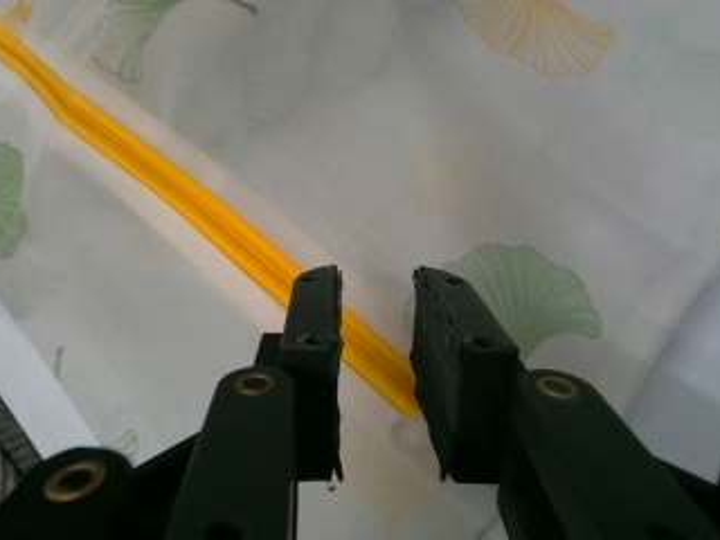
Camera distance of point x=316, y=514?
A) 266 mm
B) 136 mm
B) 136 mm
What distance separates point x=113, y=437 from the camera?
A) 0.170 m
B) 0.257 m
A) 0.170 m
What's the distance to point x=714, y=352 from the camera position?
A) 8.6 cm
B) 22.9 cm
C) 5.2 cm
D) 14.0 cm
D) 14.0 cm
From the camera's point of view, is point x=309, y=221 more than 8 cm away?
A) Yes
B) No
A) Yes
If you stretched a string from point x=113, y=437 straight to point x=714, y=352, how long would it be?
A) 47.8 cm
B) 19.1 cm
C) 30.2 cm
B) 19.1 cm
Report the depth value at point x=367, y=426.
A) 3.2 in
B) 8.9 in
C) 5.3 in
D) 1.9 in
C) 5.3 in
